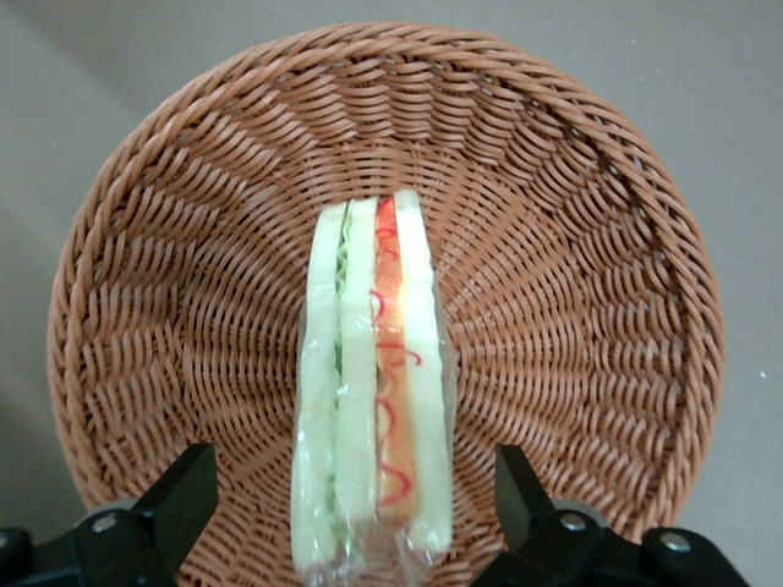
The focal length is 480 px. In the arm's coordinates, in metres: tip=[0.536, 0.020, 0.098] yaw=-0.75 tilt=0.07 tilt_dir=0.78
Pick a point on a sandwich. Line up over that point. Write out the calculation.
Sandwich: pixel (373, 391)
Going straight down, the gripper lands at: (359, 451)
Error right in the picture ≈ 0.006 m
Error up in the picture ≈ 0.022 m
Picture right, in the arm's axes = (cos(yaw), sin(yaw)) = (cos(-0.75), sin(-0.75)) = (0.732, -0.682)
Picture up, in the arm's axes = (-sin(yaw), cos(yaw)) = (0.682, 0.732)
Move = error right * picture right + error up * picture up = 0.006 * (0.732, -0.682) + 0.022 * (0.682, 0.732) = (0.019, 0.012) m
Target = tip + move = (0.536, 0.020) + (0.019, 0.012) = (0.555, 0.032) m
Distance to move = sqrt(0.019^2 + 0.012^2) = 0.022 m
Lined up to begin with (within 0.02 m)? 0.022 >= 0.02, so no
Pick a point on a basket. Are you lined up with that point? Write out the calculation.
Basket: pixel (587, 246)
Going straight down, the gripper lands at: (359, 451)
Error right in the picture ≈ 0.109 m
Error up in the picture ≈ 0.070 m
Picture right, in the arm's axes = (cos(yaw), sin(yaw)) = (cos(-0.75), sin(-0.75)) = (0.732, -0.682)
Picture up, in the arm's axes = (-sin(yaw), cos(yaw)) = (0.682, 0.732)
Move = error right * picture right + error up * picture up = 0.109 * (0.732, -0.682) + 0.070 * (0.682, 0.732) = (0.128, -0.023) m
Target = tip + move = (0.536, 0.020) + (0.128, -0.023) = (0.664, -0.003) m
Distance to move = sqrt(0.128^2 + (-0.023)^2) = 0.130 m
Lined up (within 0.02 m)? 0.130 >= 0.02, so no
